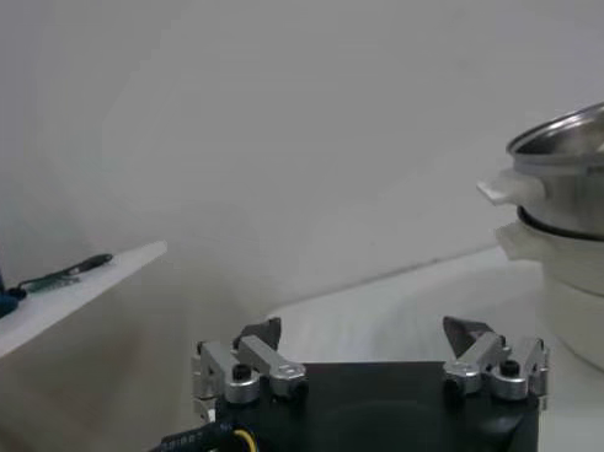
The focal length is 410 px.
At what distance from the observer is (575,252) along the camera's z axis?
32.1cm

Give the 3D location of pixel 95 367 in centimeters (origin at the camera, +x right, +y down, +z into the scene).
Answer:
(-44.6, 30.8, 91.6)

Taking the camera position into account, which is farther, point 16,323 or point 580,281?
point 16,323

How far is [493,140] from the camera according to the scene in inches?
26.13

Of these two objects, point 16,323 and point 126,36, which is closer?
point 16,323

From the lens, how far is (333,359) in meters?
0.547

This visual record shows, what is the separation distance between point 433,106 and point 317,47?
0.216 metres

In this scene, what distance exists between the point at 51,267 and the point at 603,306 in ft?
3.018

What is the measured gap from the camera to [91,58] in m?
0.721

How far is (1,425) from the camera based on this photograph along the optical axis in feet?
3.293

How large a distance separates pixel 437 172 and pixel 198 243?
1.513 ft

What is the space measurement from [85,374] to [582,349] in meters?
0.953

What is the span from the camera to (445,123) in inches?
26.32

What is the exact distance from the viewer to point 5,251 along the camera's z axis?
2.798 ft

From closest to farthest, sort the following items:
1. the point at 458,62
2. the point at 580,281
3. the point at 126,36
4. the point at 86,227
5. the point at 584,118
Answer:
1. the point at 580,281
2. the point at 584,118
3. the point at 458,62
4. the point at 126,36
5. the point at 86,227

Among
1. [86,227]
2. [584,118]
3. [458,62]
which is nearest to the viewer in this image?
[584,118]

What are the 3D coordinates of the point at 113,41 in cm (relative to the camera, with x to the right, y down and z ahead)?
(-31.3, -30.9, 70.8)

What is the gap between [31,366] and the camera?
944 mm

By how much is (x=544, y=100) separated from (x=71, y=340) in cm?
103.4

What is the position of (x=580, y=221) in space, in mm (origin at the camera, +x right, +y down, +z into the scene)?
(229, -4, 310)

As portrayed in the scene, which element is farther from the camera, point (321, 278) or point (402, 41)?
point (321, 278)

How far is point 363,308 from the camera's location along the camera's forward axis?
0.657m

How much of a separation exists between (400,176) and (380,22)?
252 mm
